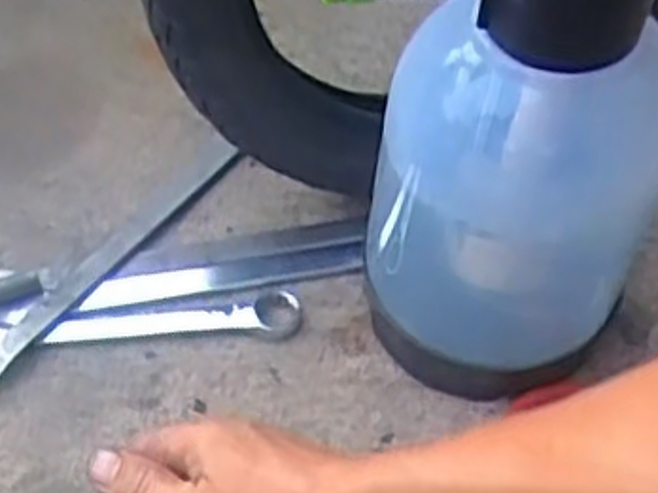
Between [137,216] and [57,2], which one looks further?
[57,2]

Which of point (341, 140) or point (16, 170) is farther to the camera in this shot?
point (16, 170)

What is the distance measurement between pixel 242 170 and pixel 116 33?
0.560ft

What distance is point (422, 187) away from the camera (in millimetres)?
551

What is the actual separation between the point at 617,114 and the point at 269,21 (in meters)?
0.323

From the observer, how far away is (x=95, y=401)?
0.655 meters

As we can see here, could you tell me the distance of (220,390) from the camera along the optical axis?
2.157 ft

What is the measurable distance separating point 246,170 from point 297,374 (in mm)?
143

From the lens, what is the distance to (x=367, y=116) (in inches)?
26.36

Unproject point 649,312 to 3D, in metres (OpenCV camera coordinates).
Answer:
(0.193, 0.041, 0.699)

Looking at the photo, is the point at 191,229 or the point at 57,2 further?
the point at 57,2

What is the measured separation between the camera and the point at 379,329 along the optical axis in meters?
0.675

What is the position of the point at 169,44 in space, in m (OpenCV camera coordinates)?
(-0.086, -0.109, 0.608)

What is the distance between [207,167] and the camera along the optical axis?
0.736m

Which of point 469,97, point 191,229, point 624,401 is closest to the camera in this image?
point 624,401

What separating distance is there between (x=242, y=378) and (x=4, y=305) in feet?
0.512

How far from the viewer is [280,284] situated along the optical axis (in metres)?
0.694

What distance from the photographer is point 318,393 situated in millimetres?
659

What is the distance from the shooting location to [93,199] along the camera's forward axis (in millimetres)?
732

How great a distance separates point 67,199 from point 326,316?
0.190m

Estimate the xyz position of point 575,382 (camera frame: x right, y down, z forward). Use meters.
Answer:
(0.139, 0.077, 0.648)

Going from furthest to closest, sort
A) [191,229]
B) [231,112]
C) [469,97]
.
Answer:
[191,229] → [231,112] → [469,97]

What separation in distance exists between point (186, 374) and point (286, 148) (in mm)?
146
